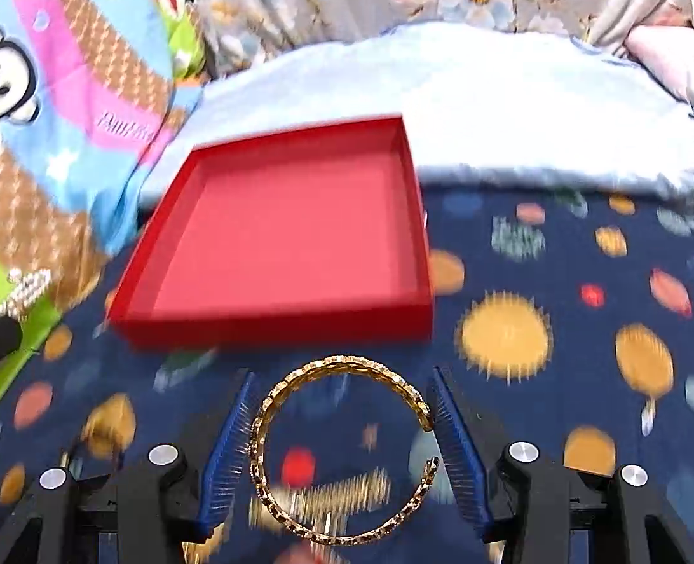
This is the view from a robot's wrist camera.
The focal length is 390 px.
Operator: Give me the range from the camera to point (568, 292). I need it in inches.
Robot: Somewhere near 10.9 inches.
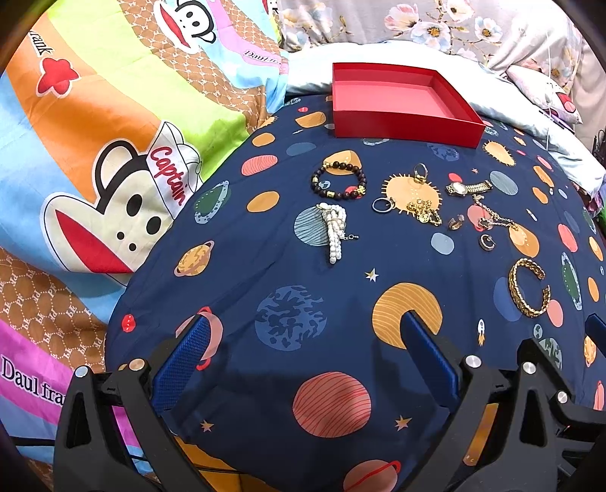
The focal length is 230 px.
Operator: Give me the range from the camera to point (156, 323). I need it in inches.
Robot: Somewhere near 6.6 inches.
